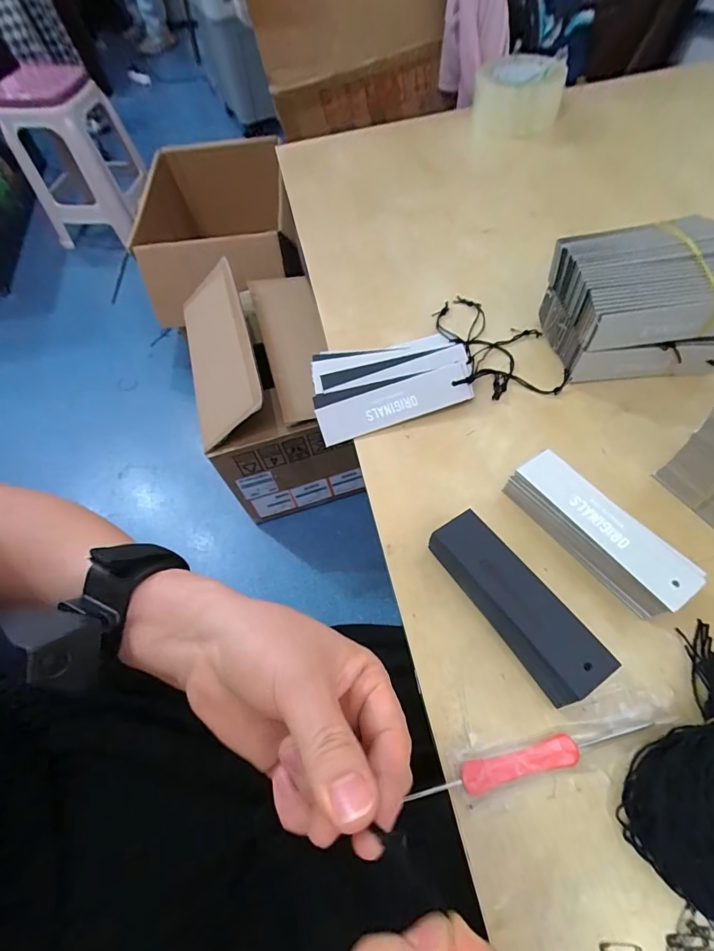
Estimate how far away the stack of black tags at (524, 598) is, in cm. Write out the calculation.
Edges: (445, 524), (592, 692)
Real size ≈ 14.0 cm
Size in the image = sqrt((592 - 445)^2 + (692 - 524)^2) = 223 px
Focal length ≈ 420 px
Depth = focal length * real size / size in the image = 420 * 14.0 / 223 = 26.4 cm
